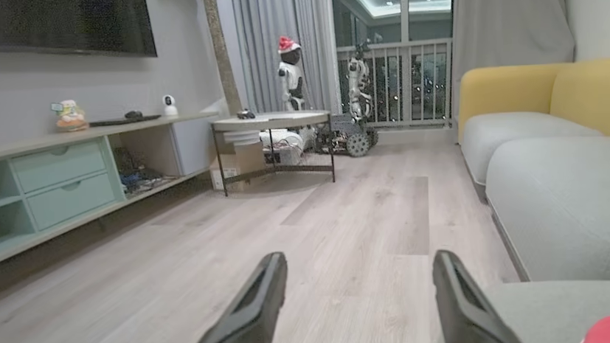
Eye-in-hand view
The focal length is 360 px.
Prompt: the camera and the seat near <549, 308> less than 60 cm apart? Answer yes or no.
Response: Yes

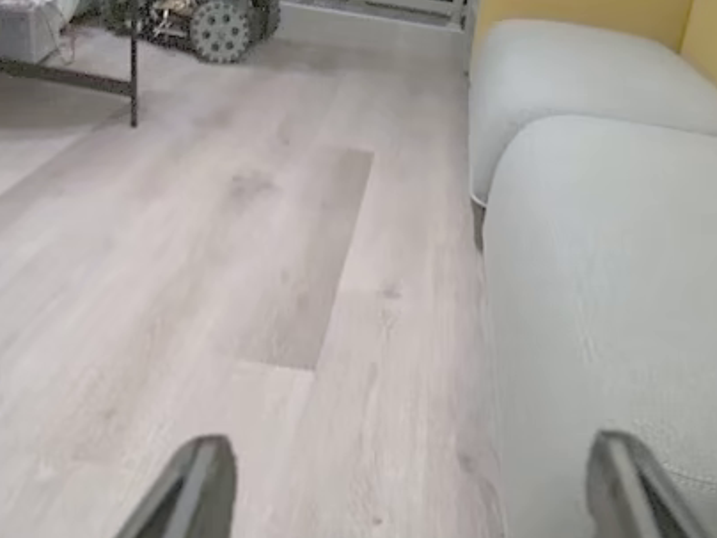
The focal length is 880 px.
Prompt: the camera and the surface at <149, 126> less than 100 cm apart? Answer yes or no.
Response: No

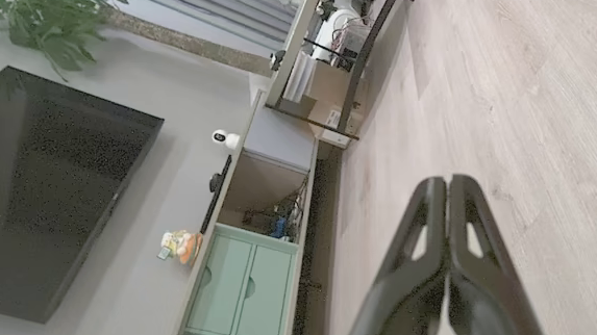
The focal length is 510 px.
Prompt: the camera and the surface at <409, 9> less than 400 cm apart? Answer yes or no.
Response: Yes

